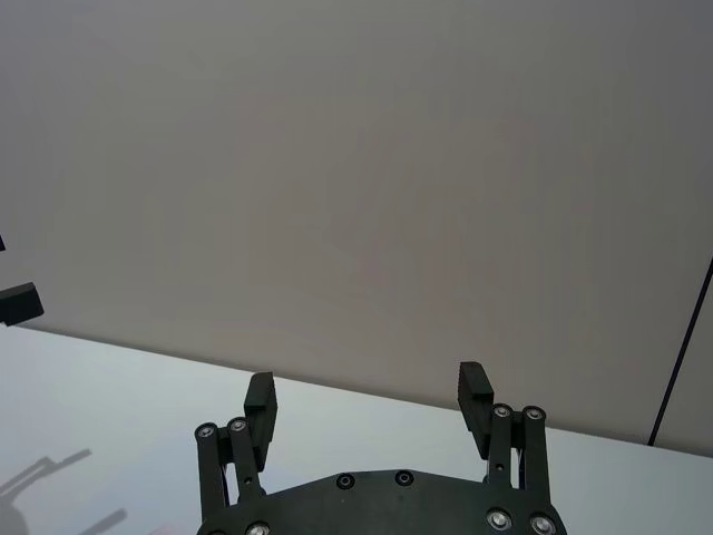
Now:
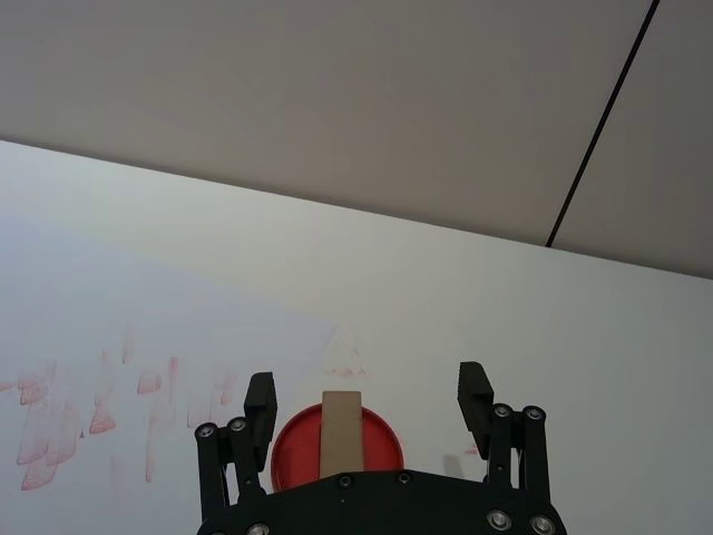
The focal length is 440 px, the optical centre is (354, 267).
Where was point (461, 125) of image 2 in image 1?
[557, 344]
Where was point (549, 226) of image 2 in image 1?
[649, 426]
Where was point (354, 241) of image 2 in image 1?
[469, 447]
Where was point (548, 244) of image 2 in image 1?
[650, 443]
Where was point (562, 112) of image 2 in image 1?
[647, 335]
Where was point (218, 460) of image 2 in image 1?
on the gripper
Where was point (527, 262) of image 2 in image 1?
[635, 465]
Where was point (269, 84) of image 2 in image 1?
[387, 313]
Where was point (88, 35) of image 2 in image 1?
[242, 279]
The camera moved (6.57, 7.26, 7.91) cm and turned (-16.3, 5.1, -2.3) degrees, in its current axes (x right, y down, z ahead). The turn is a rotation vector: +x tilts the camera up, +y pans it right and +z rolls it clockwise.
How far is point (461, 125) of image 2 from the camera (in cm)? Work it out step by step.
Match in image 1: (557, 344)
Lens distortion: small
Without the rotation = (557, 344) rotated by (16.3, -5.1, 2.3) degrees = (509, 224)
Parallax in y = 224 - 125 = 99 px
Pixels from centre = 224 - 267 = -43 px
Depth = (focal length · move down - pixels from centre · move ahead) / parallax = (440 · 7.26 - (-43) · 7.91) / 99 = (3194.4 - (-340.13)) / 99 = 3534.53 / 99 = 35.7 cm
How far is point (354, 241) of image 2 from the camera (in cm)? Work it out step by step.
Match in image 1: (469, 447)
Lens distortion: small
Without the rotation = (469, 447) rotated by (16.3, -5.1, 2.3) degrees = (417, 314)
Parallax in y = 314 - 241 = 73 px
Pixels from centre = 314 - 267 = 47 px
Depth = (focal length · move down - pixels from centre · move ahead) / parallax = (440 · 7.26 - 47 · 7.91) / 73 = (3194.4 - 371.77) / 73 = 2822.63 / 73 = 38.7 cm
